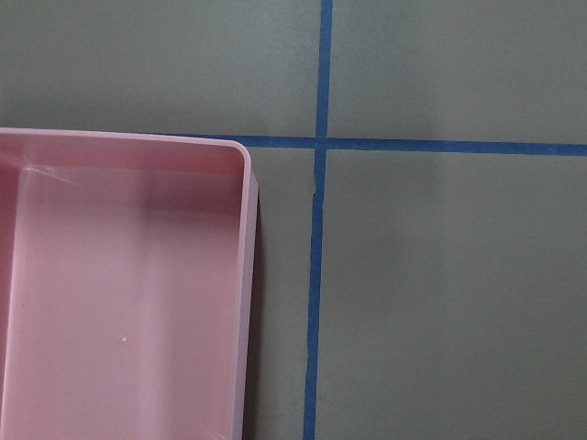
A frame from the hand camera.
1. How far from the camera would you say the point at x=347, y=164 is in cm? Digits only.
38.4
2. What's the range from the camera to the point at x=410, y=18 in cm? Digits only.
38.5
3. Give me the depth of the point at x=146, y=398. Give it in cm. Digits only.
38.2
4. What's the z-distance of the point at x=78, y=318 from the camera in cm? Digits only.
38.8
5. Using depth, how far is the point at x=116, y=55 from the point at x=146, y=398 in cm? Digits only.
31.8
